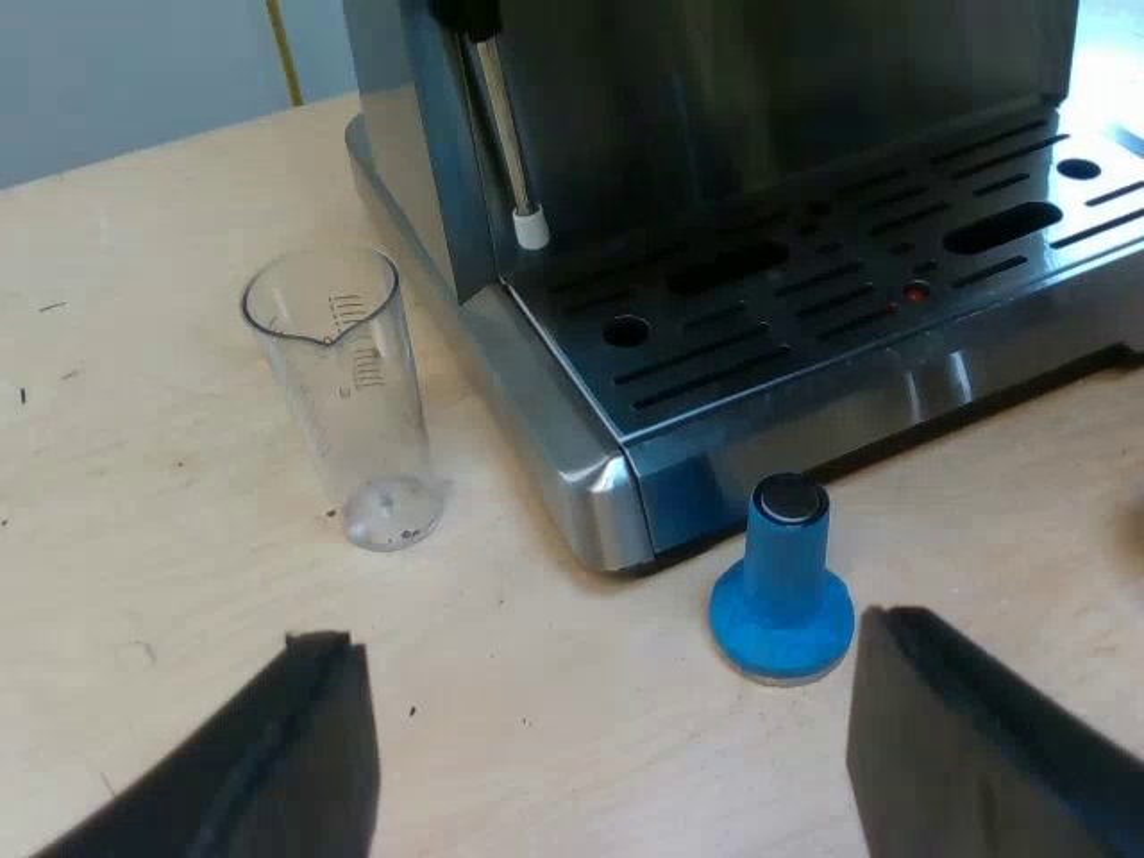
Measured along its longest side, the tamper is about seven centimetres.
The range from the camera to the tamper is thirty-five centimetres.
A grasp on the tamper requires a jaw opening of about four centimetres.
